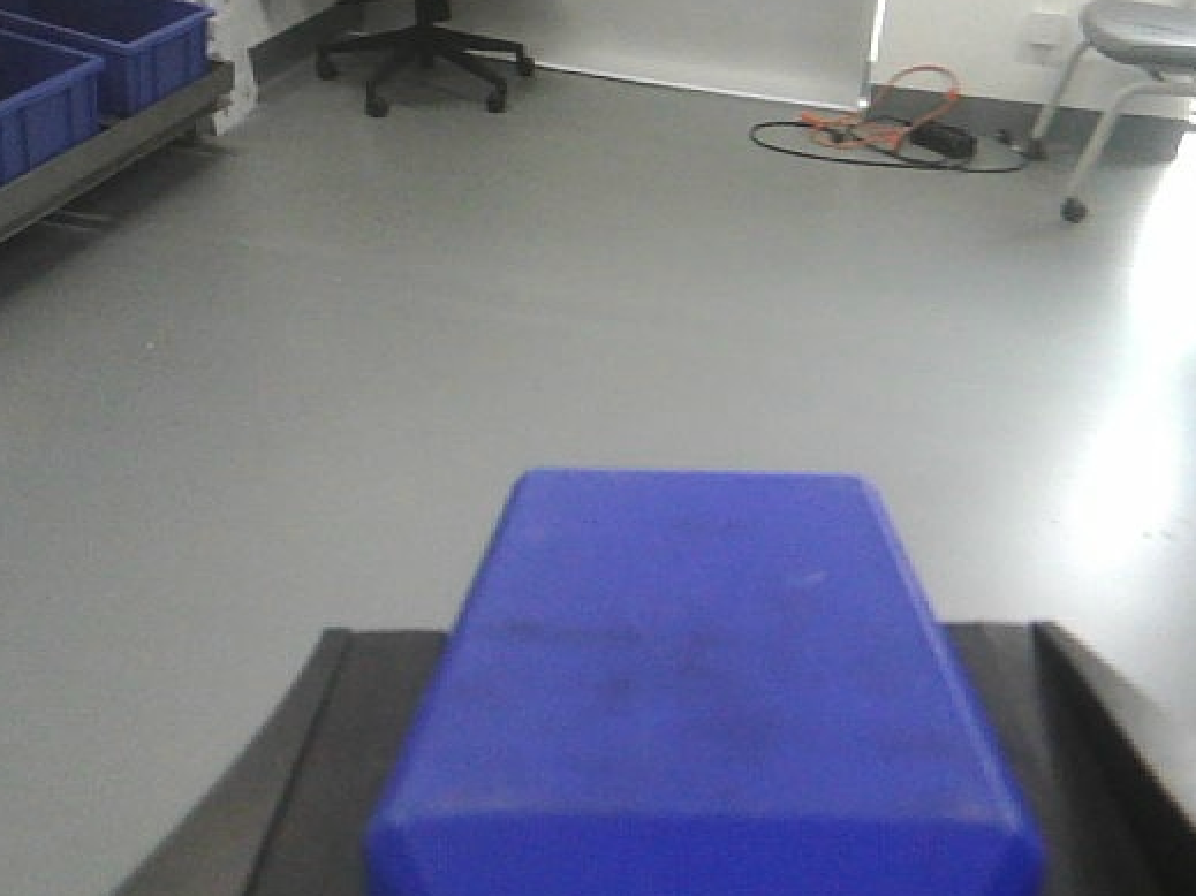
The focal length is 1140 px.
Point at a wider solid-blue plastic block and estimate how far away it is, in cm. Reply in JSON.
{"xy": [699, 758], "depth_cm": 7.8}
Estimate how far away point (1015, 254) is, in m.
2.636
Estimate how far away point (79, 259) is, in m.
2.340
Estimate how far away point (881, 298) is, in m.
2.417
